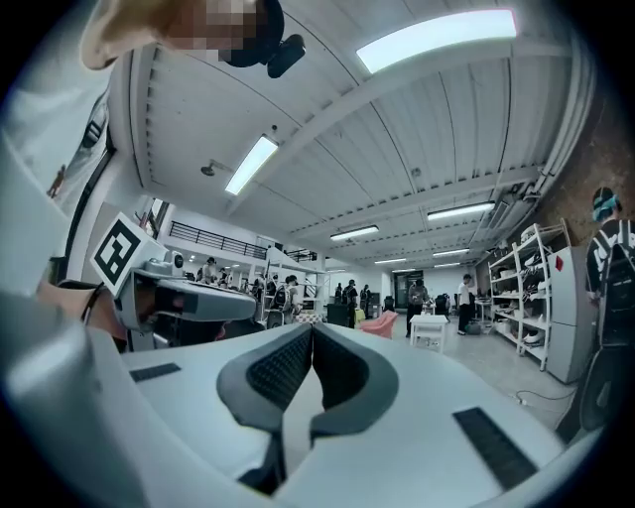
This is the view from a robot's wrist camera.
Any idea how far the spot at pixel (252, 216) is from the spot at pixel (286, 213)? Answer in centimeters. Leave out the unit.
96
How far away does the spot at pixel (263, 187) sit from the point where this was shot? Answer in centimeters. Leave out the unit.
252
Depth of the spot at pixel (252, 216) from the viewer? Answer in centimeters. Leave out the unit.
365
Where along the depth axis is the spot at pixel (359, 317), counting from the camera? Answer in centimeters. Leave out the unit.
458
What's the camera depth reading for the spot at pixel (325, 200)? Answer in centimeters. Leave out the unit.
282
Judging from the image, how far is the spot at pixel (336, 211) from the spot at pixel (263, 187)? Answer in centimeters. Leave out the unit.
158
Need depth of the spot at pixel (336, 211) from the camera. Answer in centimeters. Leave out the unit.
317
